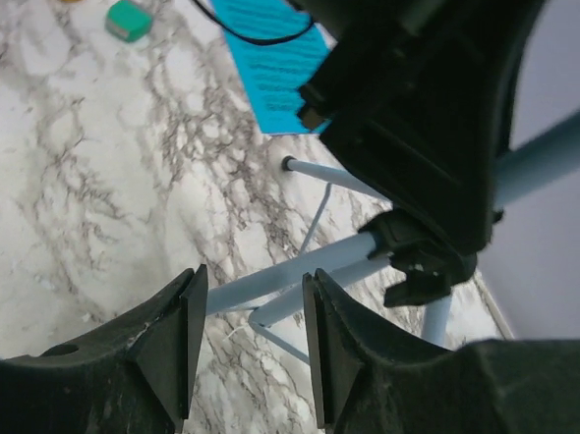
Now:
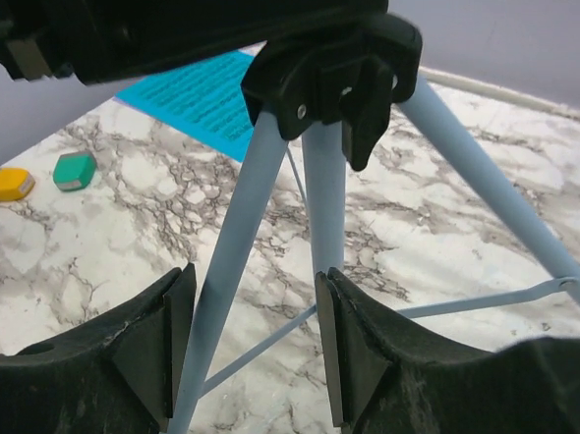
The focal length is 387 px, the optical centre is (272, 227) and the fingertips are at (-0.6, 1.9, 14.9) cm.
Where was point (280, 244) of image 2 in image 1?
[246, 219]
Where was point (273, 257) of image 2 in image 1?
[234, 226]
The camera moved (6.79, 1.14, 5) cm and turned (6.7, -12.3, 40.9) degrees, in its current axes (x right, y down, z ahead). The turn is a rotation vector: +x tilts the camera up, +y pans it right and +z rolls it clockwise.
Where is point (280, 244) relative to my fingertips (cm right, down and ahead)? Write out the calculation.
Match in image 1: (246, 219)
Lens distortion: small
With the camera's turn undone = (246, 219) rotated by (-6.7, 12.3, -40.9) degrees = (340, 251)
Parallax in x = 340 − 280 = 60 px
Pixels from centre = 340 − 272 = 68 px
Depth = (focal length × move right − pixels from centre × move ahead) ÷ parallax = (387 × 6.79 − 68 × 5) ÷ 60 = (2627.73 − 340) ÷ 60 = 2287.73 ÷ 60 = 38.1 cm
Right of the camera = (x − centre x) × depth ÷ focal length = (280 − 272) × 38.1 ÷ 387 = 0.8 cm
Down from the camera = (y − centre y) × depth ÷ focal length = (244 − 227) × 38.1 ÷ 387 = 1.7 cm
Offset = (right, down, depth) − fingertips = (0.8, 1.7, 38.1) − (-0.6, 1.9, 14.9) = (1.4, -0.2, 23.2) cm
Between the fingers? no
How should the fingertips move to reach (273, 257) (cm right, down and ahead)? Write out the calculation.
Match in image 1: (234, 226)
Lens distortion: small
With the camera's turn undone = (234, 226) rotated by (-6.7, 12.3, -40.9) degrees = (335, 265)
Parallax in x = 335 − 273 = 62 px
Pixels from centre = 335 − 272 = 63 px
Depth = (focal length × move right − pixels from centre × move ahead) ÷ parallax = (387 × 6.79 − 63 × 5) ÷ 62 = (2627.73 − 315) ÷ 62 = 2312.73 ÷ 62 = 37.3 cm
Right of the camera = (x − centre x) × depth ÷ focal length = (273 − 272) × 37.3 ÷ 387 = 0.1 cm
Down from the camera = (y − centre y) × depth ÷ focal length = (257 − 227) × 37.3 ÷ 387 = 2.9 cm
Offset = (right, down, depth) − fingertips = (0.1, 2.9, 37.3) − (-0.6, 1.9, 14.9) = (0.7, 1.0, 22.4) cm
Between the fingers? no
